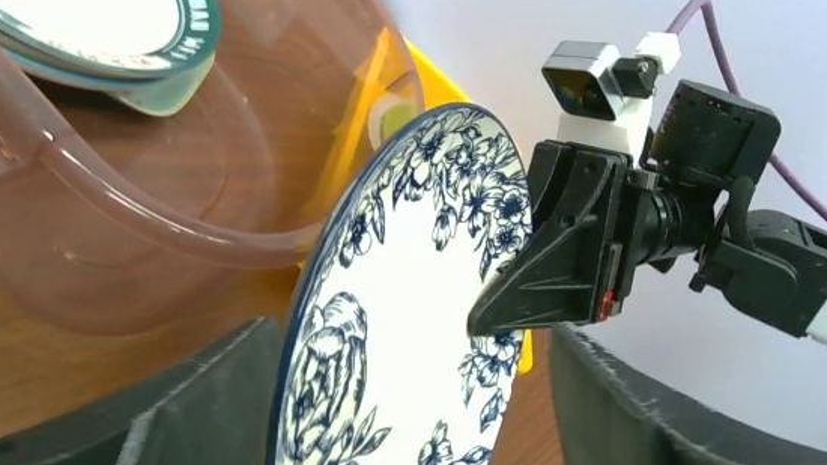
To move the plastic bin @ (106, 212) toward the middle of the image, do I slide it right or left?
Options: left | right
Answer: right
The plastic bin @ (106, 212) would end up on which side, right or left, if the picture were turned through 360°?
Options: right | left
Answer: left
